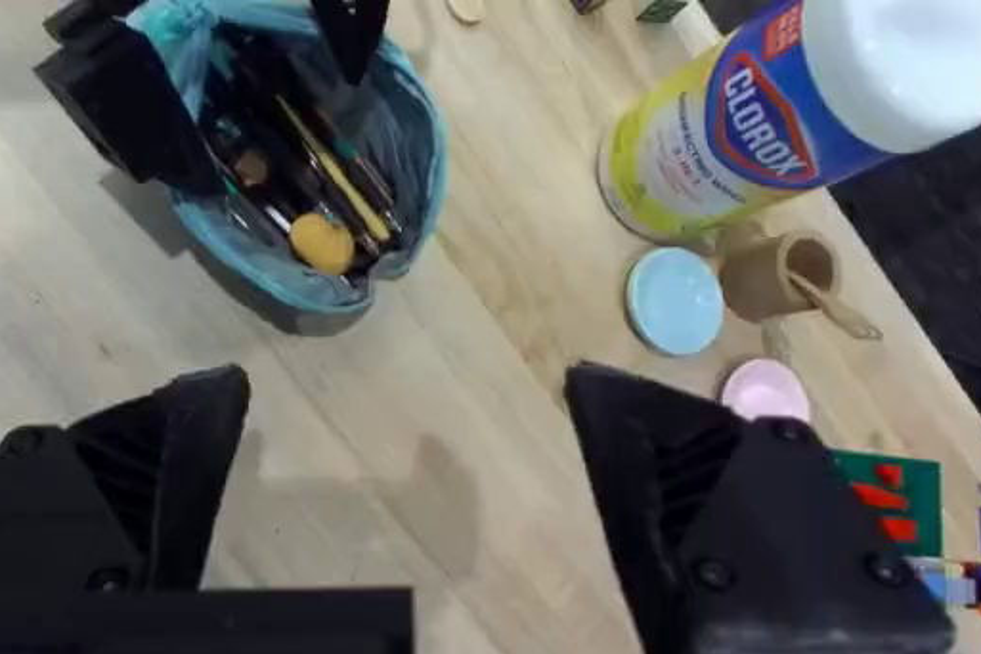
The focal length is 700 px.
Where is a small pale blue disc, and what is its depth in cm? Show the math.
Location: (675, 303)
Edges: (675, 247), (675, 356)
Size in pixels = 356 - 247 = 109 px
Physical size ≈ 8.1 cm
Distance from the camera = focal length × physical size / size in pixels = 700 × 8.1 / 109 = 52.0 cm
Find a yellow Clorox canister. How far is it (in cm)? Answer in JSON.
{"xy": [739, 125], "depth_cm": 38.8}
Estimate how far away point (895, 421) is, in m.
0.575
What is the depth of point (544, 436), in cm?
48.1
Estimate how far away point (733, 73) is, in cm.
38.6
